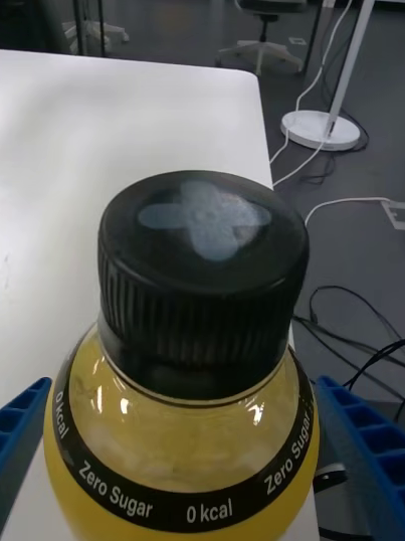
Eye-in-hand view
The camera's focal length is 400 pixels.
> how far away is the spot at pixel (x=357, y=104) from the spot at pixel (x=43, y=204)
[cm]
284.8
> how far away is the spot at pixel (x=54, y=196) from the spot at pixel (x=207, y=56)
[cm]
344.4
> how far away is the spot at pixel (x=336, y=145) from the spot at pixel (x=62, y=283)
[cm]
216.0
